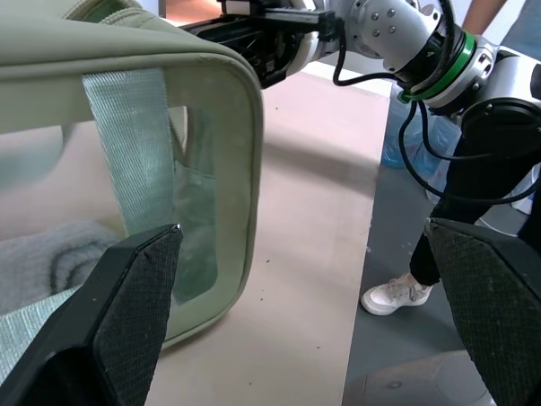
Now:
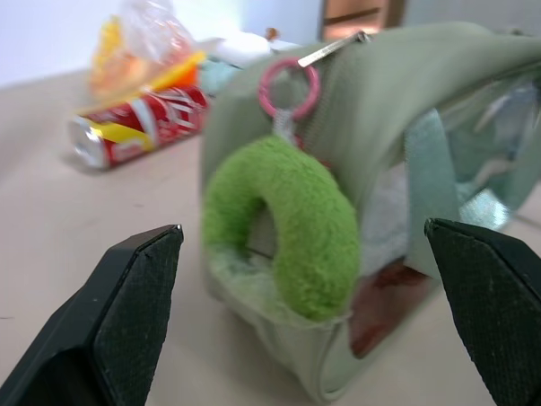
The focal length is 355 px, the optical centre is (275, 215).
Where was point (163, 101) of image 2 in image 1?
out of view
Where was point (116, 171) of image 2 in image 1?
out of view
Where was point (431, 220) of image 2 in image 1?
on the gripper
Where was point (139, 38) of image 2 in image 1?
out of view
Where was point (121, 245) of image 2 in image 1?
on the gripper
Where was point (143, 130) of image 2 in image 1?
out of view
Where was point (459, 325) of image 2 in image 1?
on the gripper
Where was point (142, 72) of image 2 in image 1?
out of view
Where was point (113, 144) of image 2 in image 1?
out of view
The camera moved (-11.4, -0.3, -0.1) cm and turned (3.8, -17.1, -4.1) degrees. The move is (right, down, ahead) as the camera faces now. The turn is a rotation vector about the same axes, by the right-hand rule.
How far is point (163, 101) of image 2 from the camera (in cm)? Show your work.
In image 1: out of view, so can't triangulate
Estimated depth ≈ 36.4 cm
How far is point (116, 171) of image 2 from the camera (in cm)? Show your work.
In image 1: out of view, so can't triangulate
Estimated depth ≈ 34.7 cm
